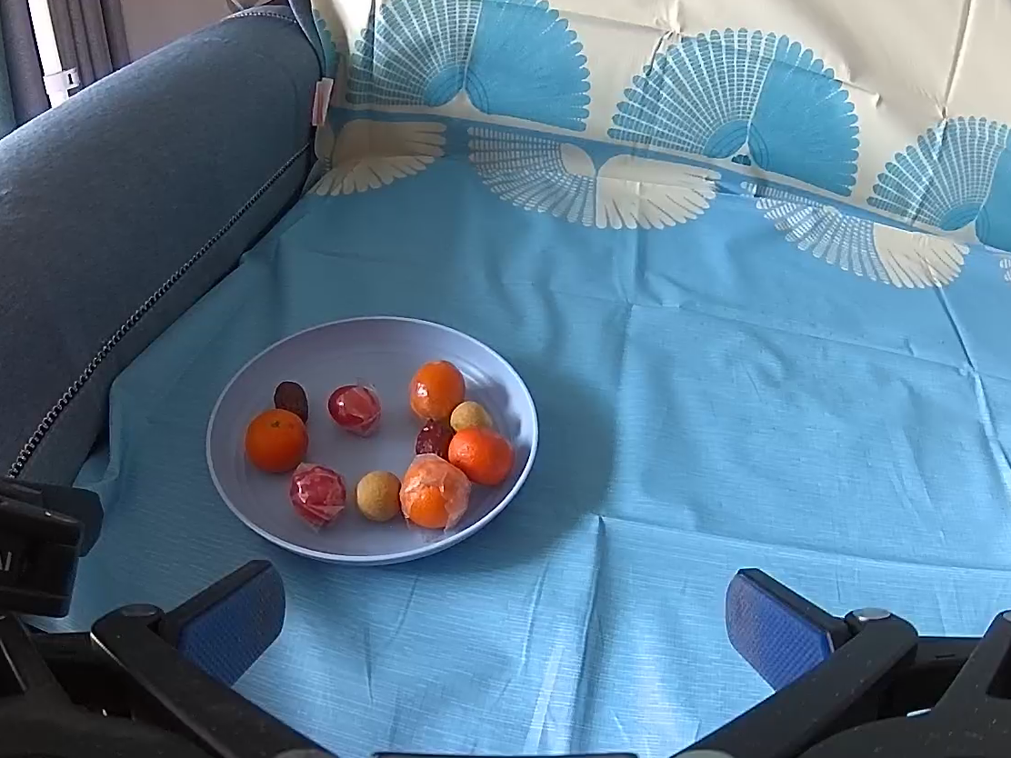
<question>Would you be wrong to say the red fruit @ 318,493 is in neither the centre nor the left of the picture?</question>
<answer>Yes</answer>
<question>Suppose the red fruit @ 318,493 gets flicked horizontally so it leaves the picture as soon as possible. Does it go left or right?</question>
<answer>Left</answer>
